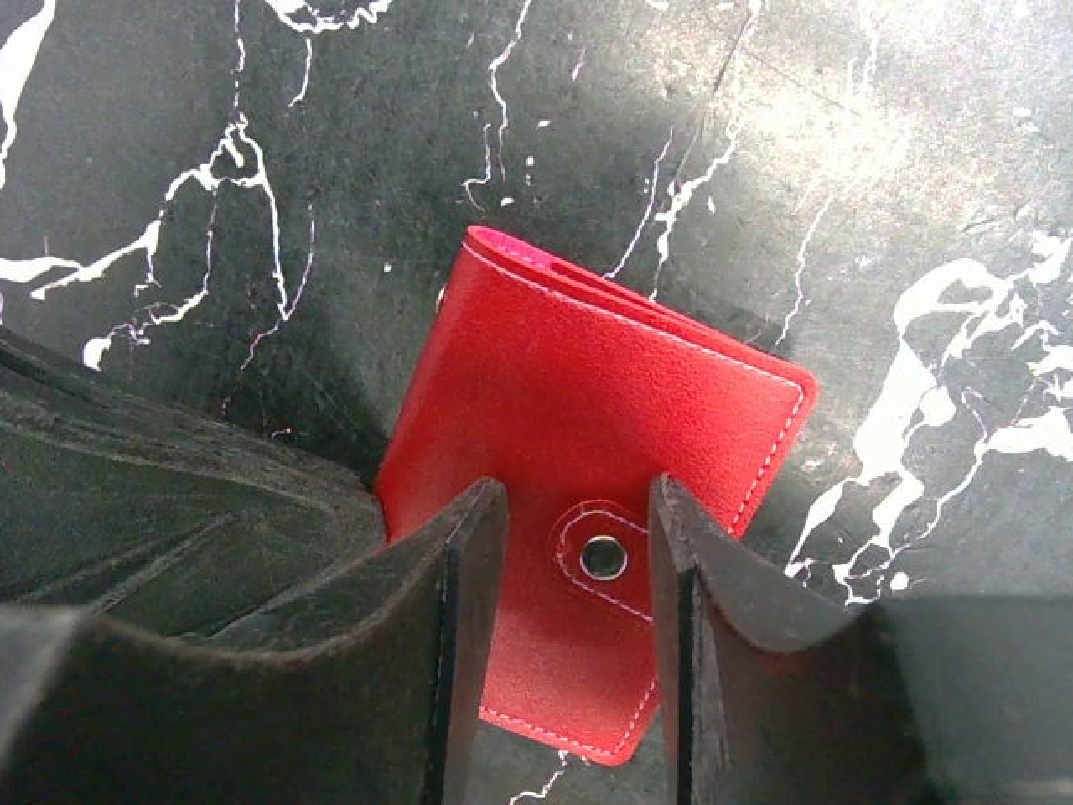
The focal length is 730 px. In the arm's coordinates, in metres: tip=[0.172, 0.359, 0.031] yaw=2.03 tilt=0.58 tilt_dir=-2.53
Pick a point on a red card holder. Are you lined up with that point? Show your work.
Red card holder: at (580, 393)
Where the gripper would land: (572, 492)
Error right in the image ≈ 0.003 m
Error up in the image ≈ 0.021 m
Image right, in the arm's axes = (cos(yaw), sin(yaw)) = (cos(2.03), sin(2.03)) = (-0.443, 0.896)
Image up, in the arm's axes = (-sin(yaw), cos(yaw)) = (-0.896, -0.443)
Move = error right * image right + error up * image up = 0.003 * (-0.443, 0.896) + 0.021 * (-0.896, -0.443) = (-0.020, -0.007) m
Goal = tip + move = (0.172, 0.359) + (-0.020, -0.007) = (0.152, 0.352) m
Distance to move = sqrt((-0.020)^2 + (-0.007)^2) = 0.021 m
Lined up (within 0.02 m)? 0.021 >= 0.02, so no
